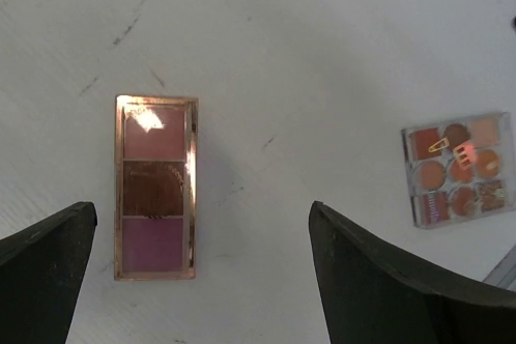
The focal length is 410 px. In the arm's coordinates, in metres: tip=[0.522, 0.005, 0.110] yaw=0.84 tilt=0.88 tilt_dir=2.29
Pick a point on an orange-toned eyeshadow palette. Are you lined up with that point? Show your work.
Orange-toned eyeshadow palette: pixel (460, 159)
Spot straight below the gripper: (184, 194)
Gap right in the picture ≈ 0.178 m
Gap up in the picture ≈ 0.022 m
Picture right, in the arm's axes = (cos(yaw), sin(yaw)) = (cos(0.84), sin(0.84)) = (0.667, 0.745)
Picture up, in the arm's axes = (-sin(yaw), cos(yaw)) = (-0.745, 0.667)
Move = gap right × picture right + gap up × picture up = 0.178 × (0.667, 0.745) + 0.022 × (-0.745, 0.667) = (0.102, 0.147) m
Goal = tip + move = (0.522, 0.005) + (0.102, 0.147) = (0.624, 0.152) m
Distance to move = √(0.102² + 0.147²) = 0.179 m
Lined up (within 0.02 m)? 0.179 ≥ 0.02, so no
